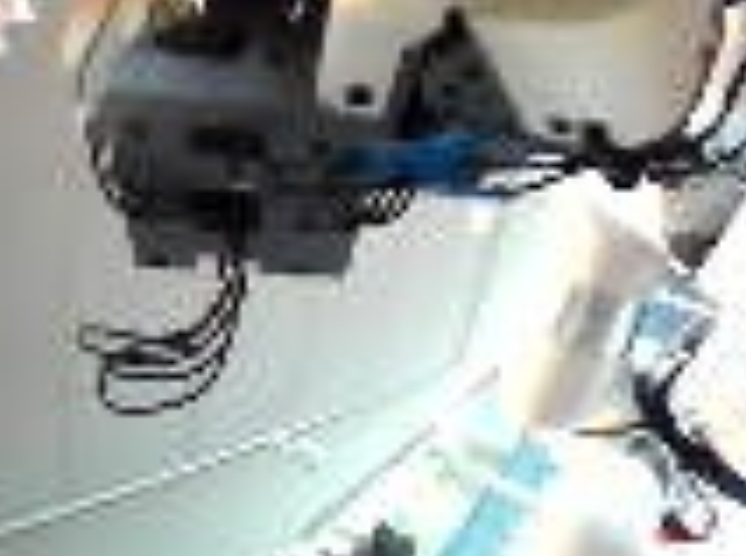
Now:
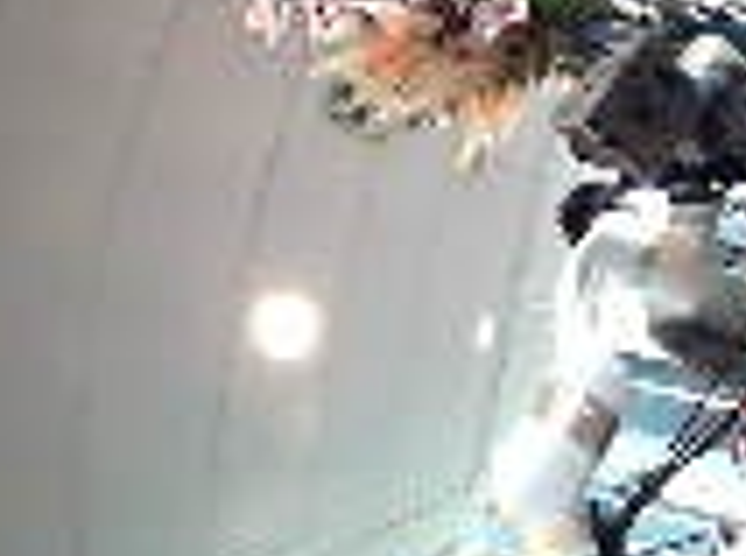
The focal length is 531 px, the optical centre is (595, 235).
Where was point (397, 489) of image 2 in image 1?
[390, 366]
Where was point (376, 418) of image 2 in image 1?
[373, 296]
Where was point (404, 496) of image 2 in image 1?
[396, 374]
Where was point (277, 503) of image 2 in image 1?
[272, 377]
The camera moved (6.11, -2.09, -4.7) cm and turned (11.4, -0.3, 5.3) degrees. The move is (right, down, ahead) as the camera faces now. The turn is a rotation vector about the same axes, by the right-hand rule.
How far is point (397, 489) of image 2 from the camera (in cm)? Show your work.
Match in image 1: (390, 366)
Lens distortion: too large to triangulate
Estimated depth ≈ 289.2 cm
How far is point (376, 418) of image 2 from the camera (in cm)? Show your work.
Match in image 1: (373, 296)
Lens distortion: too large to triangulate
Estimated depth ≈ 265.9 cm
